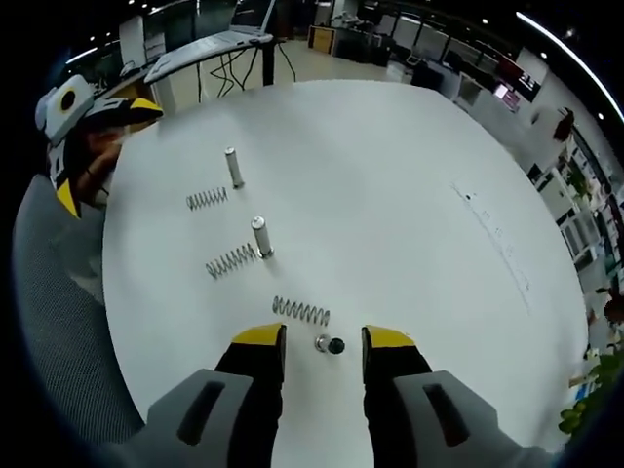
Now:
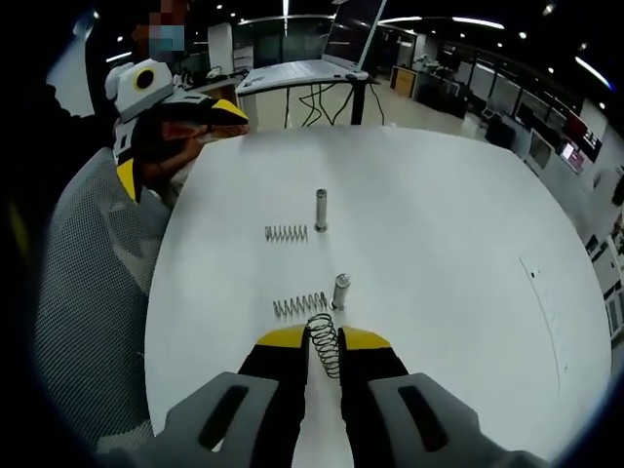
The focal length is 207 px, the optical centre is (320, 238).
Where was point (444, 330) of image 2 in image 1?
[378, 254]
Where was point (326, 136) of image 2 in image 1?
[236, 100]
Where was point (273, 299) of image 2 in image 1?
[206, 262]
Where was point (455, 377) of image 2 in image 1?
[405, 299]
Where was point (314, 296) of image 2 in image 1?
[242, 249]
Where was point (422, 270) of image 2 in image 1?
[343, 202]
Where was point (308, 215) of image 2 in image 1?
[226, 178]
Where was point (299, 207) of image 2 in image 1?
[216, 171]
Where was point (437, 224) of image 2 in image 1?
[353, 160]
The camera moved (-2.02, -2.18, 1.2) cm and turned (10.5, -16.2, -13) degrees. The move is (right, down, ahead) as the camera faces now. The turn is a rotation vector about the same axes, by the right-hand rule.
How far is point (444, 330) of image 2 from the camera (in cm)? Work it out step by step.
In image 1: (378, 254)
Lens distortion: too large to triangulate
Depth ≈ 17.9 cm
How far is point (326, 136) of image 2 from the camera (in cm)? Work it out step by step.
In image 1: (236, 100)
Lens distortion: too large to triangulate
Depth ≈ 42.7 cm
